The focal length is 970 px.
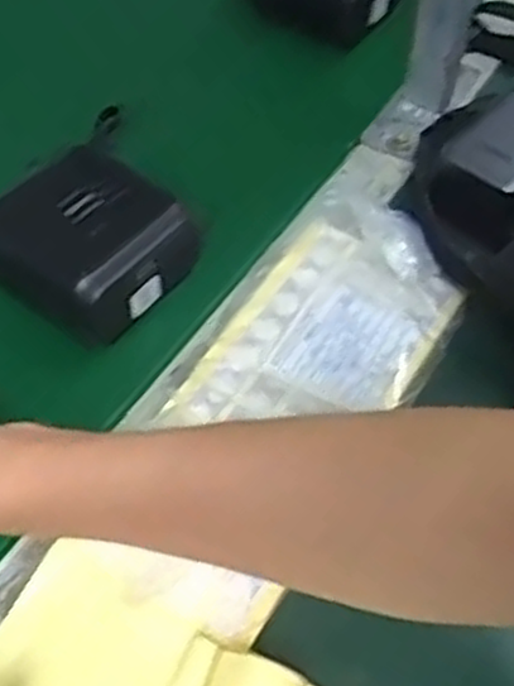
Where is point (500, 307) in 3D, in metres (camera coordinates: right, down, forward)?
(0.129, -0.019, 0.506)

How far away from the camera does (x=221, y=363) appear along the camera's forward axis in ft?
1.611

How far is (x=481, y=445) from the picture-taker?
12.86 inches

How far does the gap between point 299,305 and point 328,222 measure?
2.25 inches

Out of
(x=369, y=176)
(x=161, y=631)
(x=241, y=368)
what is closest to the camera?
(x=161, y=631)

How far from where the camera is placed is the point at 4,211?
501 mm

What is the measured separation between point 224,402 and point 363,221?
0.137 m

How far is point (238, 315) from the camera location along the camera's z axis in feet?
1.668

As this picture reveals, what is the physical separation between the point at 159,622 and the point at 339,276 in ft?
0.659

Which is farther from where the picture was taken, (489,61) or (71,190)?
(489,61)

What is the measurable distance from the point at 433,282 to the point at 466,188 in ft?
0.184

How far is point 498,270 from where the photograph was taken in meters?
0.504

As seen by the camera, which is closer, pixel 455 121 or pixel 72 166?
pixel 72 166

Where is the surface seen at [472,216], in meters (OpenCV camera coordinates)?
(0.121, -0.071, 0.533)

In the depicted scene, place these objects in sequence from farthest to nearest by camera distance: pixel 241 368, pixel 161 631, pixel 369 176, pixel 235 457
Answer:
1. pixel 369 176
2. pixel 241 368
3. pixel 161 631
4. pixel 235 457

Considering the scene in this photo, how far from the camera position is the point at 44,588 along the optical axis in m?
0.428

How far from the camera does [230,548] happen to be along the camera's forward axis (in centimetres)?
35.2

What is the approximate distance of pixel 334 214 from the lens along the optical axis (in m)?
0.538

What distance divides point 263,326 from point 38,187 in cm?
13.7

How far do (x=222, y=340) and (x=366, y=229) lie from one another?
0.108 m

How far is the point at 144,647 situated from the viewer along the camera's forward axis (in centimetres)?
42.4

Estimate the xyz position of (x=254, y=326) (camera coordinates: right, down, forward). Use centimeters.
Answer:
(-0.1, -0.9, 50.3)

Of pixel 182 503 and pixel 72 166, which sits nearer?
pixel 182 503
